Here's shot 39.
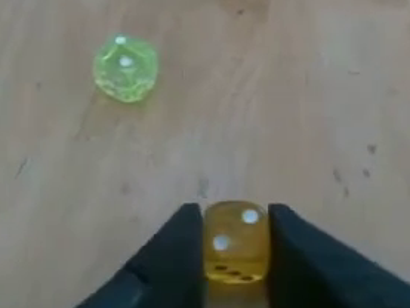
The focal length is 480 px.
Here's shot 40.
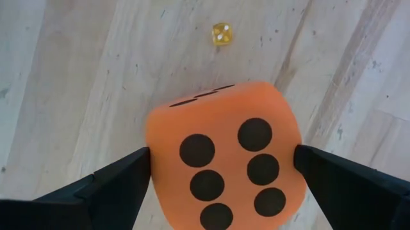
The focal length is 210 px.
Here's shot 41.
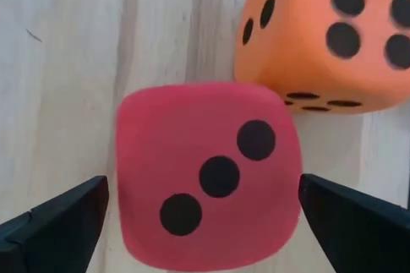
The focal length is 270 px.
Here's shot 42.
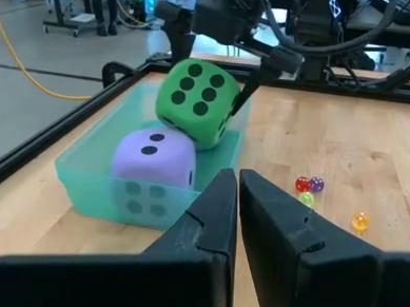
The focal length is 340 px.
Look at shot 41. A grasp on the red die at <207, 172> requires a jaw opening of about 7.8 centimetres.
